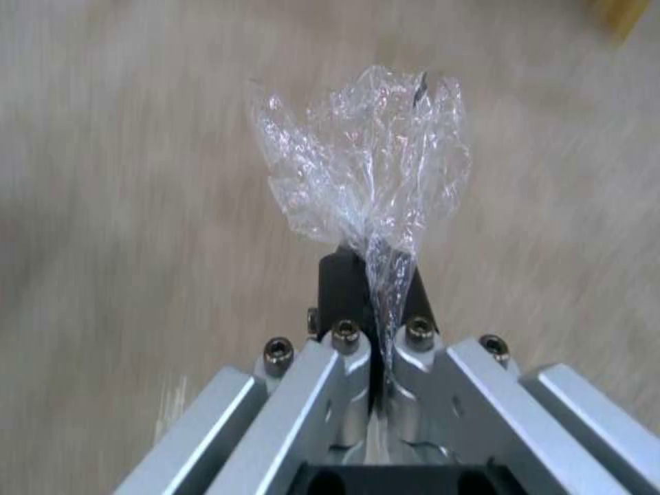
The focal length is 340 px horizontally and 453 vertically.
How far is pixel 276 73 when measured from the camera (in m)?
0.674

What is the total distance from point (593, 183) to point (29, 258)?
0.917 meters

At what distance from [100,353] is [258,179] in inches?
10.84

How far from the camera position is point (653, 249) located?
581mm

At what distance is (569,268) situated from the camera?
53.4 centimetres

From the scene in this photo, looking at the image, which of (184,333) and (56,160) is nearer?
(184,333)

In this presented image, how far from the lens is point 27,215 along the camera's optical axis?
1.453 feet

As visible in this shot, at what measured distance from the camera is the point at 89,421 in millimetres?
339

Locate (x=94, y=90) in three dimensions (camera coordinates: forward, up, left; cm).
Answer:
(58.4, 20.9, 41.3)

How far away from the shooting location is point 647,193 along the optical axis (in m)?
0.649

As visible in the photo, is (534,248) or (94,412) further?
(534,248)

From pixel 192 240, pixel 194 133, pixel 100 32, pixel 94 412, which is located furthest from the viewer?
pixel 100 32

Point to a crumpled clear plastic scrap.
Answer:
[364,157]

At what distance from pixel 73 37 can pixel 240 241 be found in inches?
20.80

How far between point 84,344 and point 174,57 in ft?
1.542

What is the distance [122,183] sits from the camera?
0.487m

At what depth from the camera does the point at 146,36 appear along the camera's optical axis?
695mm

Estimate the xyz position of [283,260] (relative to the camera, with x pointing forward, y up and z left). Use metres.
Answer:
(0.468, -0.012, 0.064)
